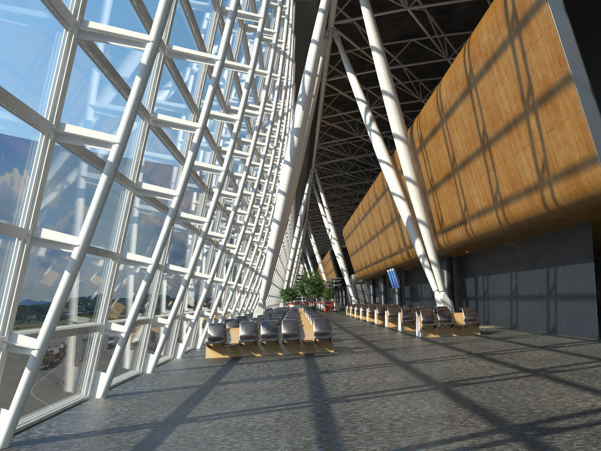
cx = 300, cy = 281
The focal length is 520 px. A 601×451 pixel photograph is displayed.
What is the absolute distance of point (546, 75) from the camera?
10.4 metres

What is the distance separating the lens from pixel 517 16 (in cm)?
1084

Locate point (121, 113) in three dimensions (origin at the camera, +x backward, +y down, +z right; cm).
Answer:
(-717, -233, -248)

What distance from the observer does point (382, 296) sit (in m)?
42.2

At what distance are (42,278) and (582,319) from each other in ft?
43.5

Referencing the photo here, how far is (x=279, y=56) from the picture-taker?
73.1 ft

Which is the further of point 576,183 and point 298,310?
point 298,310

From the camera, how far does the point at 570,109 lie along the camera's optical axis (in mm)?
10016

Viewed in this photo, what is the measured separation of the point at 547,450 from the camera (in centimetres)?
435

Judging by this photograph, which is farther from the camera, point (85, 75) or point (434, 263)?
point (434, 263)

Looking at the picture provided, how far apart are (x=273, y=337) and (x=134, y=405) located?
6.18m

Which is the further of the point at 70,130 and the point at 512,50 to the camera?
the point at 512,50

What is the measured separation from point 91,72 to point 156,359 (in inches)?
240

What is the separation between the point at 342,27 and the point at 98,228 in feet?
88.4

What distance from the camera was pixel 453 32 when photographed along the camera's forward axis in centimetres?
3265

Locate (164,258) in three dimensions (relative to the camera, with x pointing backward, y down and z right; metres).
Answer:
(-10.75, -0.48, -2.83)

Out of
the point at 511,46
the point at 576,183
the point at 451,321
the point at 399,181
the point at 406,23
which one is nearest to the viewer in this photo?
the point at 576,183

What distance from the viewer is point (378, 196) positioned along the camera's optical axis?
2933 cm

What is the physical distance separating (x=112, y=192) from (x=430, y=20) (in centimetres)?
2770

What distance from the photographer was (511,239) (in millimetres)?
17067

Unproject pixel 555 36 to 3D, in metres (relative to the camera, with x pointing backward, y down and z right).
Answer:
(-9.82, -4.65, 4.84)

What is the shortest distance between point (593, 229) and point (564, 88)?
658 centimetres

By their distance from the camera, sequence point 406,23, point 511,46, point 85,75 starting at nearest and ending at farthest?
point 85,75 < point 511,46 < point 406,23
